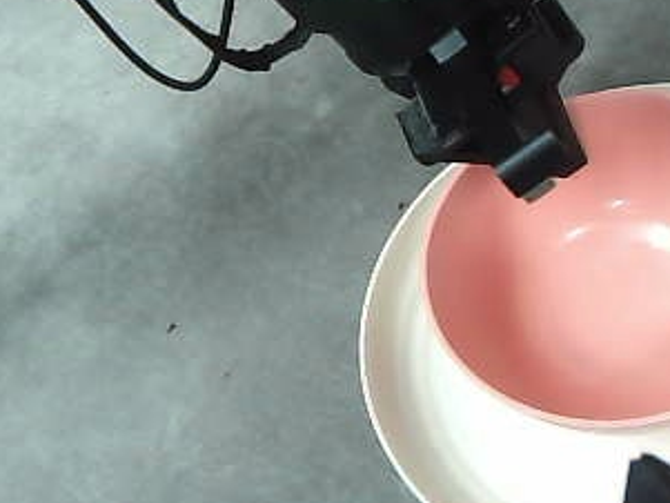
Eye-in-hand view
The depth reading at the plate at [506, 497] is 366 mm.
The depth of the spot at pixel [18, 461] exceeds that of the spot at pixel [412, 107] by 117 mm.
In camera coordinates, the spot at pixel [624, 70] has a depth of 452 mm.
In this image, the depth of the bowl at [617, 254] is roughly 401 mm.
